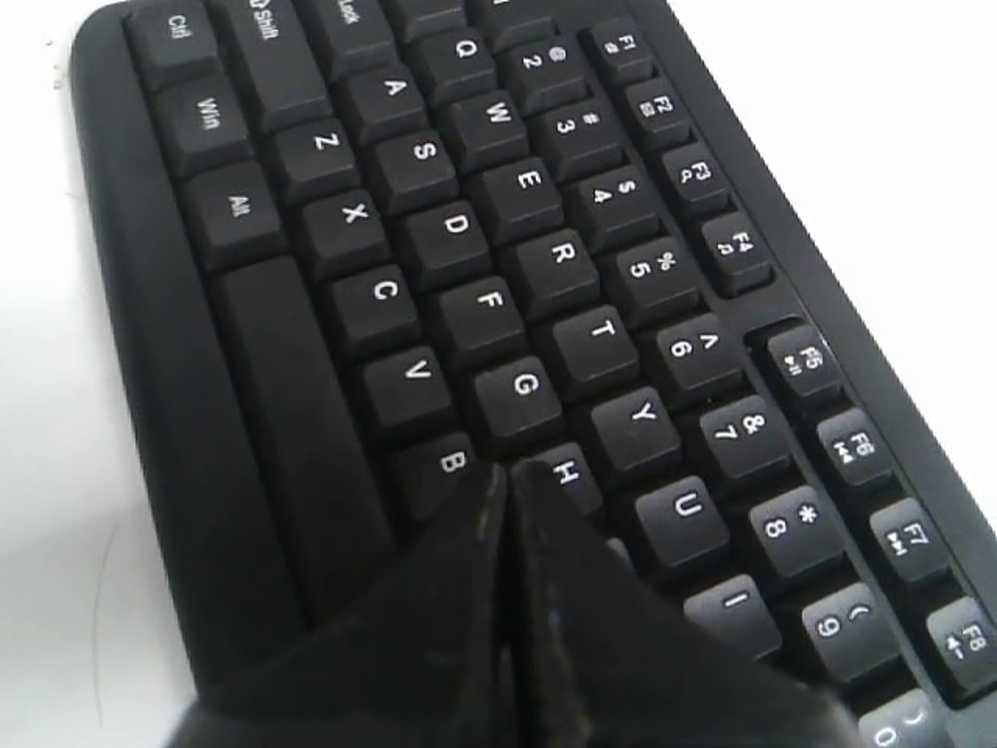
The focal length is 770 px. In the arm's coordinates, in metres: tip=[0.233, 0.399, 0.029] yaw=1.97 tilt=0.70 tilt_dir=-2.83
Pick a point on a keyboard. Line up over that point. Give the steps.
Keyboard: pixel (416, 240)
Spot straight below the gripper: (496, 565)
Error right in the picture ≈ -0.017 m
Error up in the picture ≈ 0.065 m
Picture right, in the arm's axes = (cos(yaw), sin(yaw)) = (cos(1.97), sin(1.97)) = (-0.389, 0.921)
Picture up, in the arm's axes = (-sin(yaw), cos(yaw)) = (-0.921, -0.389)
Move = error right × picture right + error up × picture up = -0.017 × (-0.389, 0.921) + 0.065 × (-0.921, -0.389) = (-0.053, -0.041) m
New position = tip + move = (0.233, 0.399) + (-0.053, -0.041) = (0.180, 0.358) m
Distance to move = √((-0.053)² + (-0.041)²) = 0.067 m
Lined up before the move (within 0.02 m)? 0.067 ≥ 0.02, so no
